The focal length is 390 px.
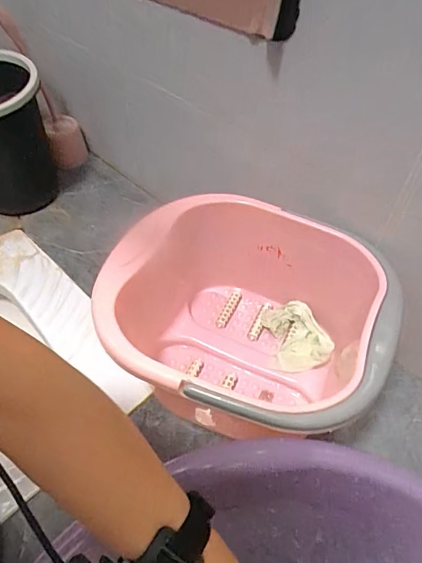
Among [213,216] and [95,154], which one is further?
[95,154]

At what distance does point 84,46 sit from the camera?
0.886 m

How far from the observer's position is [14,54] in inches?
34.32

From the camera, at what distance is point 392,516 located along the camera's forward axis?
39.0cm

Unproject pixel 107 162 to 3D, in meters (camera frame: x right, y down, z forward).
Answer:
(-0.294, -0.340, 1.135)

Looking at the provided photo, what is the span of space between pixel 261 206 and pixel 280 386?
0.290 metres

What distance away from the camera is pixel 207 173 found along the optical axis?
107.3 cm

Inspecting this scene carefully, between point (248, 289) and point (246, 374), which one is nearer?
point (246, 374)

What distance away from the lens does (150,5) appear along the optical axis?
631 mm

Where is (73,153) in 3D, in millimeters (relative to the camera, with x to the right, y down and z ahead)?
(-404, -377, 1172)

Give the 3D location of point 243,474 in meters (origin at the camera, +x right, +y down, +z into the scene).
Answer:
(0.033, 0.195, 0.395)

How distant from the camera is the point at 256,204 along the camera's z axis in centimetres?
62.5

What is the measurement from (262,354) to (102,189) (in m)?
0.656

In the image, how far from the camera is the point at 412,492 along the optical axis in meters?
0.372

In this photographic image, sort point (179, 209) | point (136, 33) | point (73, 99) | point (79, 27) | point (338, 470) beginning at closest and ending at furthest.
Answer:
point (338, 470) → point (179, 209) → point (136, 33) → point (79, 27) → point (73, 99)

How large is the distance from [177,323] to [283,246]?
0.231 metres

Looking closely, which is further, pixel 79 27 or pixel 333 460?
pixel 79 27

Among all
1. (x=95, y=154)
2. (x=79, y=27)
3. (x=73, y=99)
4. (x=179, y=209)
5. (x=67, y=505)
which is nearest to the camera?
(x=67, y=505)

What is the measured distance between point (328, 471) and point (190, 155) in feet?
2.761

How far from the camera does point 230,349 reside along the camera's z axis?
2.260 feet

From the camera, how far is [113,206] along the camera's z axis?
3.288 ft

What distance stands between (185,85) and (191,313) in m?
0.432

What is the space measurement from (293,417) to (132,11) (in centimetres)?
70.5
